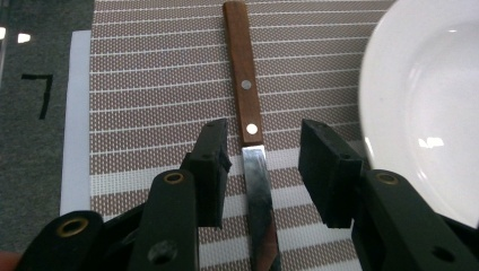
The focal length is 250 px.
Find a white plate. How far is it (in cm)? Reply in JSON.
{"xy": [419, 86], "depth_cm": 16.0}
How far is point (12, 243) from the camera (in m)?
0.698
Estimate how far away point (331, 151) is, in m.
0.079
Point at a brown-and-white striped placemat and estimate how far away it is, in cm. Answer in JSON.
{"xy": [162, 87], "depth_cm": 15.4}
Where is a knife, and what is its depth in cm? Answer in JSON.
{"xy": [261, 227], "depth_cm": 13.4}
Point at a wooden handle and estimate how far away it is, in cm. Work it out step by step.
Pixel: (240, 50)
Opposite edges: (231, 74), (255, 71)
Apparent size = √((255 - 231)² + (74 - 71)²) = 24 px
Real size ≈ 1.4 cm
Depth = focal length × real size / apparent size = 250 × 1.4 / 24 = 14.6 cm
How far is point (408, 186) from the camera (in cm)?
6.8
